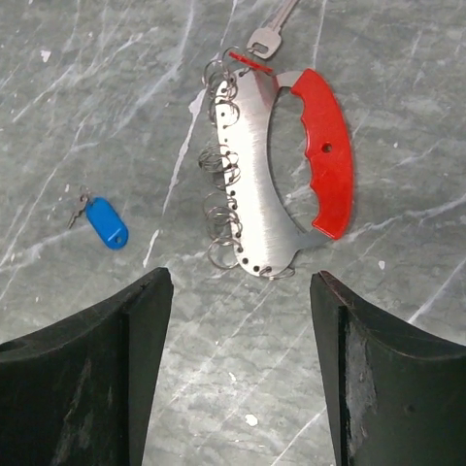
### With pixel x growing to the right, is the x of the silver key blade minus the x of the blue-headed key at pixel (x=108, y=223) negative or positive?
positive

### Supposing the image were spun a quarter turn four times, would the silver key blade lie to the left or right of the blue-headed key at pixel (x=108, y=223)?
right

